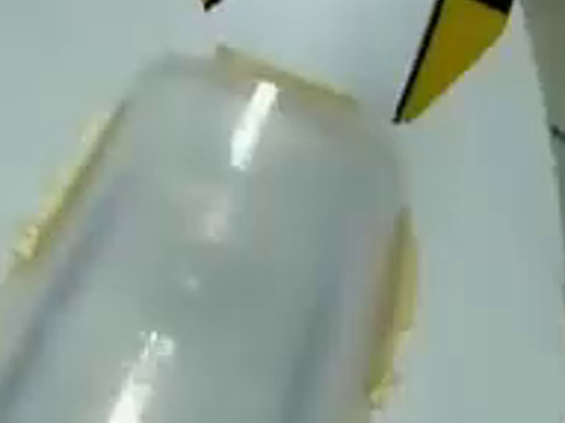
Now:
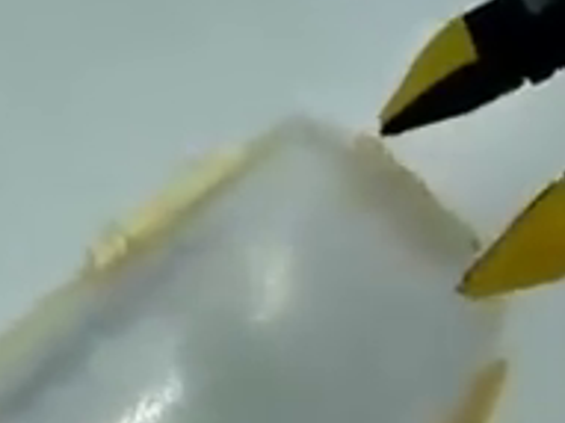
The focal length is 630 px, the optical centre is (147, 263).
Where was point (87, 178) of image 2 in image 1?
out of view
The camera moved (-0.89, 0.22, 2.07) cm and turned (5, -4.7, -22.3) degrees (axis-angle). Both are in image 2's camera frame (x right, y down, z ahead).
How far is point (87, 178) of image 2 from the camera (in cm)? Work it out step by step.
In image 1: out of view, so can't triangulate
Depth by eye ≈ 26.2 cm
